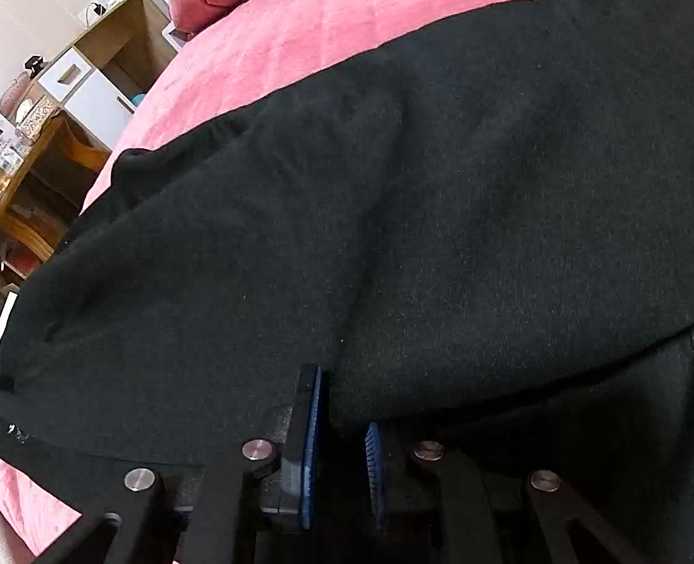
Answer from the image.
How far away from the viewer does the surface at (x=87, y=555) sit, in cm?
About 4.4 centimeters

In this image, is the surface at (x=297, y=417) over 7 centimeters away from the camera? (yes/no)
Yes

distance camera the surface at (x=203, y=47)
Give it in cm.
About 48.4 centimeters

